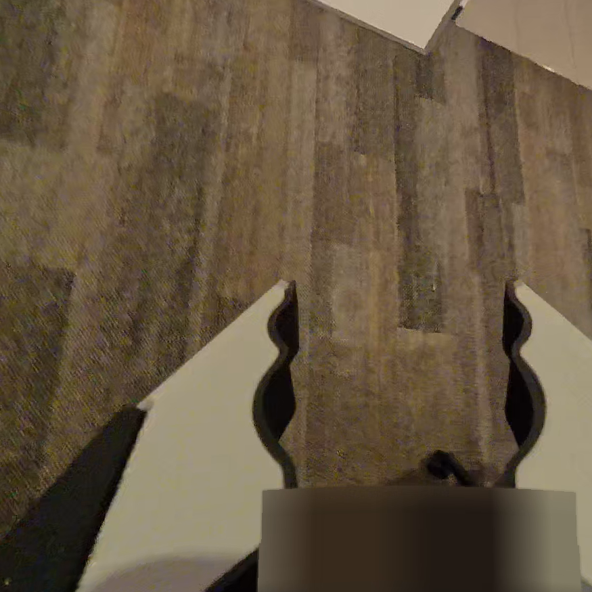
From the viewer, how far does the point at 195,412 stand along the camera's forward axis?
9.5 centimetres

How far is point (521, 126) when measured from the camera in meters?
1.892

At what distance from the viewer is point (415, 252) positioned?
1.535 metres

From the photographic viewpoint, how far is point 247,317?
12.0 centimetres

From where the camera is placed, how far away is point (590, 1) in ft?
7.698

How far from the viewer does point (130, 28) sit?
4.888 ft
